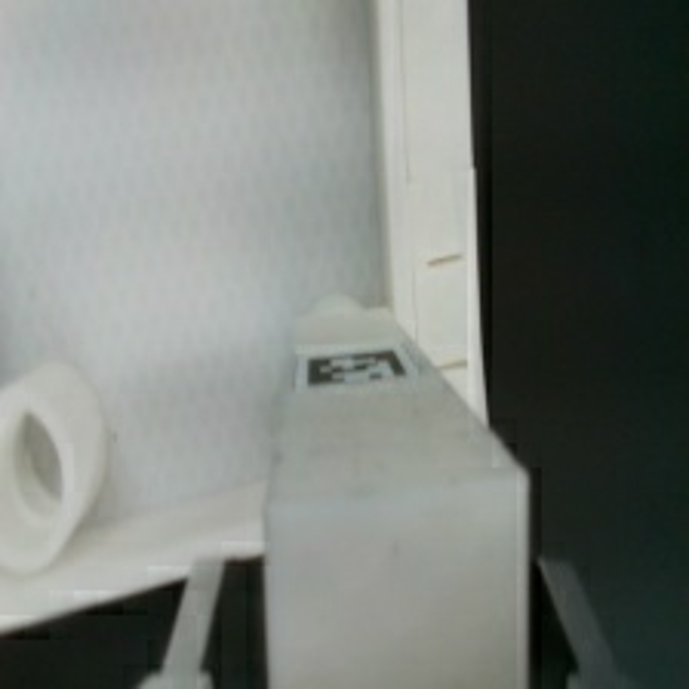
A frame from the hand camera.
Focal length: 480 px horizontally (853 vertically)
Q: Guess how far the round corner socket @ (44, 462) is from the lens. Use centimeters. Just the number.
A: 17.5
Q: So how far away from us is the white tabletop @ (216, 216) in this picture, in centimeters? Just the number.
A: 17.4
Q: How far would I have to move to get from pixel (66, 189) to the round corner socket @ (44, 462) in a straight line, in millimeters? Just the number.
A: 56
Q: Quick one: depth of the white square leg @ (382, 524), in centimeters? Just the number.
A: 6.1
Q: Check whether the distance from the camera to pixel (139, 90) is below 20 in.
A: yes
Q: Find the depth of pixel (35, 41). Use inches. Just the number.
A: 6.5
